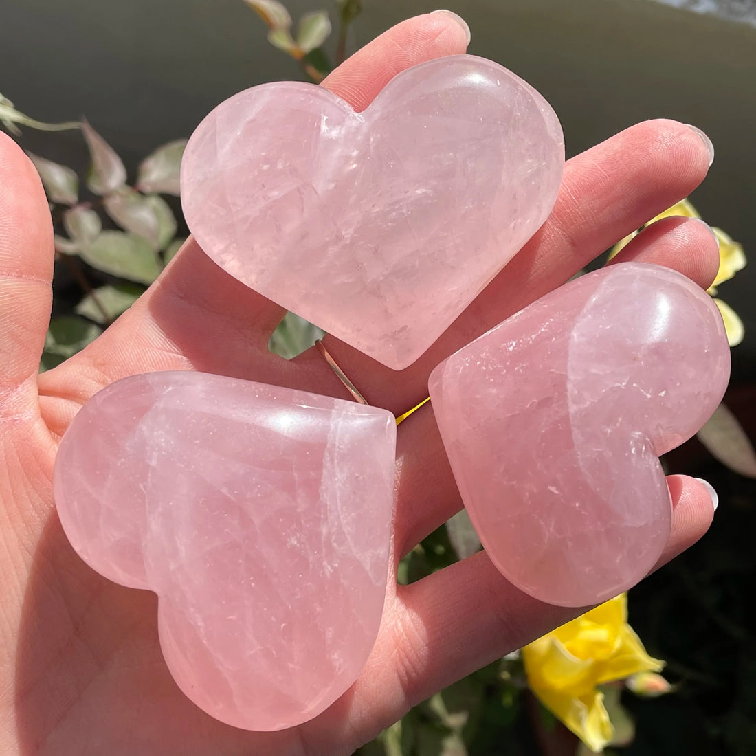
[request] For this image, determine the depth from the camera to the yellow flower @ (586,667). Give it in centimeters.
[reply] About 28.0 cm.
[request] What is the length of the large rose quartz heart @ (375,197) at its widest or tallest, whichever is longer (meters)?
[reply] About 0.086 m.
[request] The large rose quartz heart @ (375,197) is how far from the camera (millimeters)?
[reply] About 277 mm.
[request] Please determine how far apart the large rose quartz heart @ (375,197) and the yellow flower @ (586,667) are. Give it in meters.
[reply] About 0.118 m.
